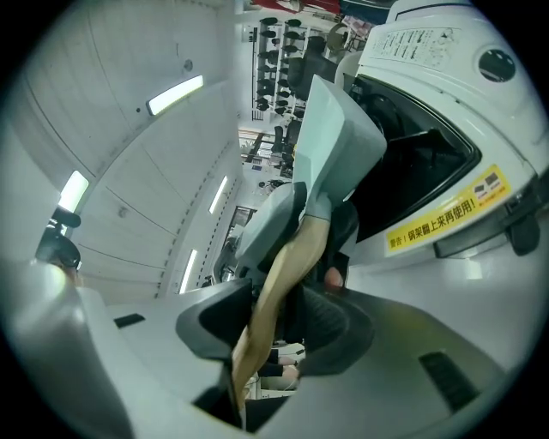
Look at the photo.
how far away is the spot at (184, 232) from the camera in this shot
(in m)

2.37 m

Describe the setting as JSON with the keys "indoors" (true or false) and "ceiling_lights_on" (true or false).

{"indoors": true, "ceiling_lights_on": true}

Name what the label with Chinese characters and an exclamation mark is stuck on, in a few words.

the white machine

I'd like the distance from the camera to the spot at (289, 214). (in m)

0.07 m

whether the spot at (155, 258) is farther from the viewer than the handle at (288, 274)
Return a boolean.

true

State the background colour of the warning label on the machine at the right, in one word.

yellow

